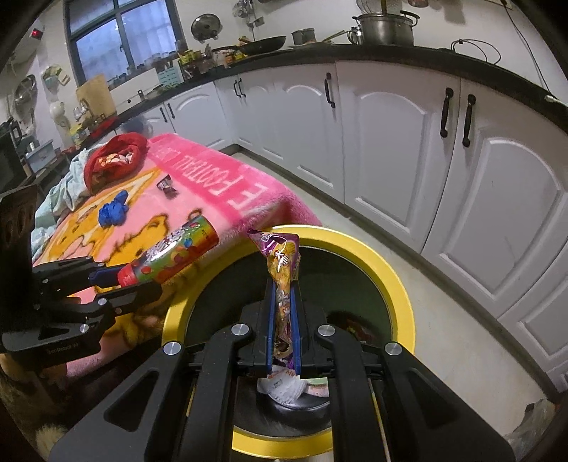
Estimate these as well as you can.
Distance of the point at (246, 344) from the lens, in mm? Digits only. 74
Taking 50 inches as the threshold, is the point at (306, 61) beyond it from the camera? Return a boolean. False
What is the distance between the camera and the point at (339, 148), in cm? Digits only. 75.0
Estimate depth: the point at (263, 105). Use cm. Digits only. 100.1
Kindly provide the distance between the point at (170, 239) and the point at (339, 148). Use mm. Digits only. 739
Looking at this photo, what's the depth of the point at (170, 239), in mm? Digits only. 155
